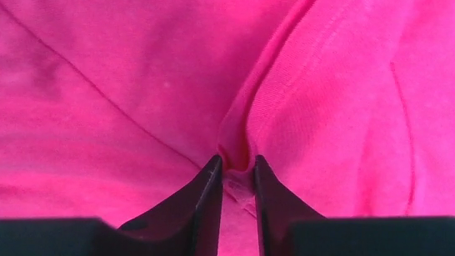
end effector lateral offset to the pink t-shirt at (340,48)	right 4 cm
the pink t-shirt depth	14 cm
